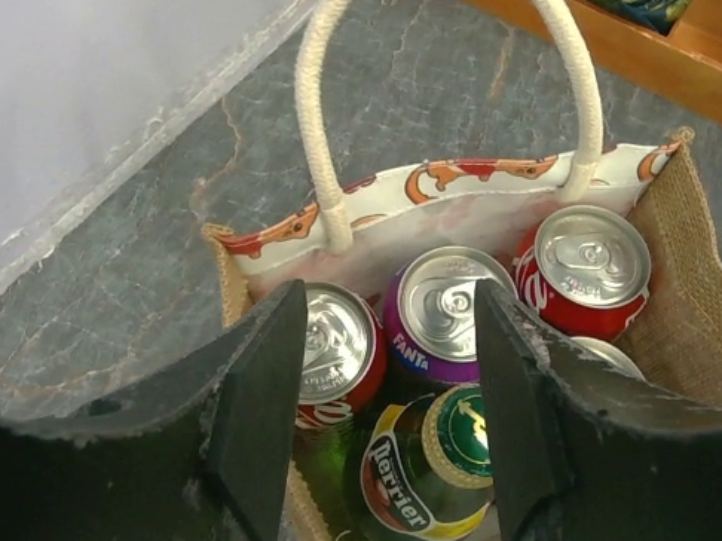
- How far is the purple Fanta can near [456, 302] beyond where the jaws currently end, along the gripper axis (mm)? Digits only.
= 52
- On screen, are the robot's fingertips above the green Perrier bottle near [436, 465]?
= yes
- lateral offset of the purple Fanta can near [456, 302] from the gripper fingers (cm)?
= 2.9 to the right
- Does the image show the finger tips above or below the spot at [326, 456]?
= above
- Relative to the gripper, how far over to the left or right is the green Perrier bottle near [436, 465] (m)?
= 0.013 to the right
